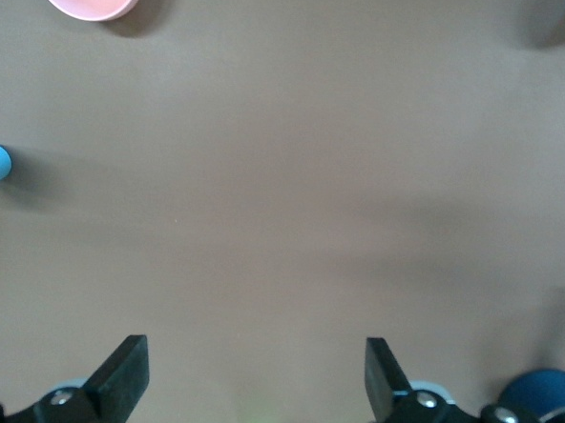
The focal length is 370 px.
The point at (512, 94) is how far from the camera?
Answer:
About 50cm.
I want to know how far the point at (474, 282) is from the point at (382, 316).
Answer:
About 16cm.
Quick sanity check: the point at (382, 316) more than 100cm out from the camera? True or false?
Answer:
False.
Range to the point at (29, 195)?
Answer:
About 57cm.
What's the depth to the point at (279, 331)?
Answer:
About 62cm.
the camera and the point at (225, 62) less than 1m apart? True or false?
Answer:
True.
